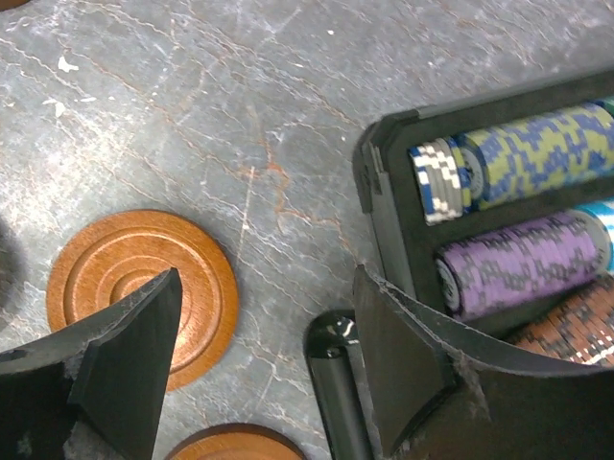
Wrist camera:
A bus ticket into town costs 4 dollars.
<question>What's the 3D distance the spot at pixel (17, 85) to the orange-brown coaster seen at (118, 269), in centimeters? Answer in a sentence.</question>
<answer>It comes to 12.0cm.</answer>
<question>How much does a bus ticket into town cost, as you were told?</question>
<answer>A bus ticket into town costs 4 dollars.</answer>
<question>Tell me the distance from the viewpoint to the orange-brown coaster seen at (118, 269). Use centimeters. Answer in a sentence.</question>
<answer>It's 23.1cm away.</answer>
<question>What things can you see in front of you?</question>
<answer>Wooden coasters, a case of poker chips, a black rod-like object</answer>
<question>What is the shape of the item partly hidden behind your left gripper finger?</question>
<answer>Round and flat</answer>
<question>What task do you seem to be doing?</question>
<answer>I seem to be reaching toward some items on a grey surface, perhaps to pick one up.</answer>
